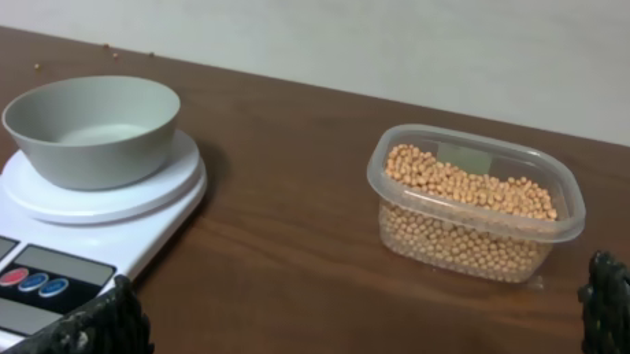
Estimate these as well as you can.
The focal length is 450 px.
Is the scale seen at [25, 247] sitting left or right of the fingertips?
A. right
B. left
B
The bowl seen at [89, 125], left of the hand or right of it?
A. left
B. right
A
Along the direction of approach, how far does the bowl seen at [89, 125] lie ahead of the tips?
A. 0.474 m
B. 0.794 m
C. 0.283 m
C
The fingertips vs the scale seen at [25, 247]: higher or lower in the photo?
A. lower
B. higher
A
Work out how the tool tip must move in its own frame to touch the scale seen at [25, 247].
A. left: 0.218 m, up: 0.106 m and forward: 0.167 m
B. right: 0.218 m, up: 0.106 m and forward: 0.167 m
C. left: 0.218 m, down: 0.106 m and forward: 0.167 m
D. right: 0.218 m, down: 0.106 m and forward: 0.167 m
C
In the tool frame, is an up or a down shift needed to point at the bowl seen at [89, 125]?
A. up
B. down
B
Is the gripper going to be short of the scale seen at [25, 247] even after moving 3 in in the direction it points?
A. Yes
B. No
A
